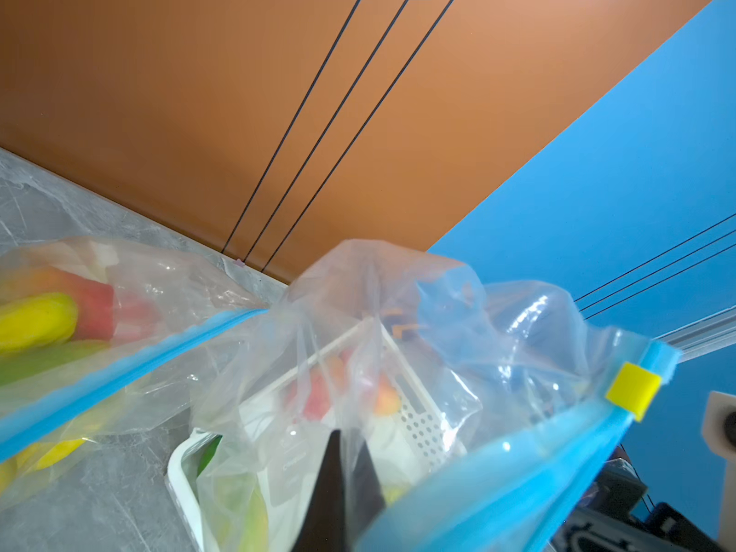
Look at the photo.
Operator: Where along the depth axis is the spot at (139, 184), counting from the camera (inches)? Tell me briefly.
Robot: The distance between the lens and the spot at (139, 184) is 16.5 in.
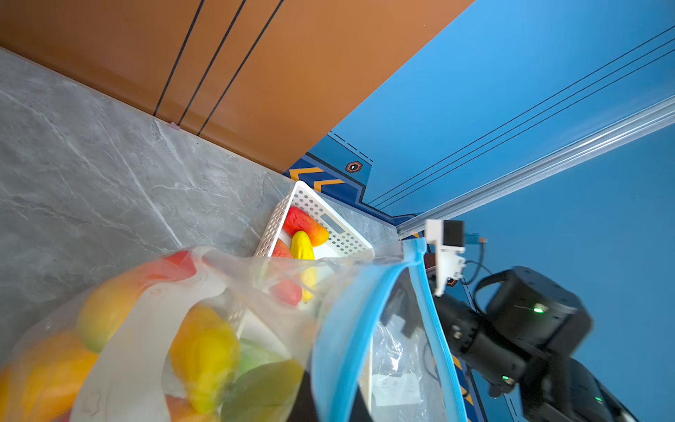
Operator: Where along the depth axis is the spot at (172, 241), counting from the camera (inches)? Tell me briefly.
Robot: The distance between the lens and the spot at (172, 241) is 13.4 in.
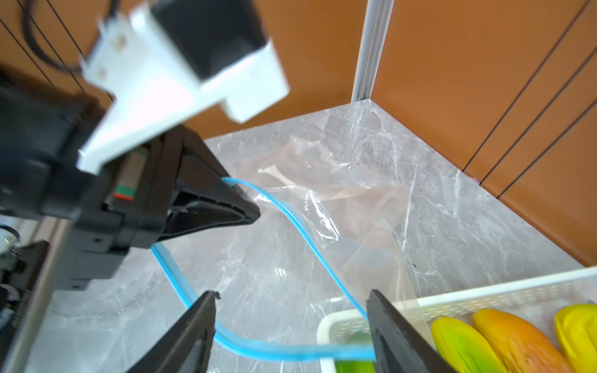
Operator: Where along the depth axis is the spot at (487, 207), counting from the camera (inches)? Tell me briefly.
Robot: The distance between the lens and the spot at (487, 207) is 14.1 in.
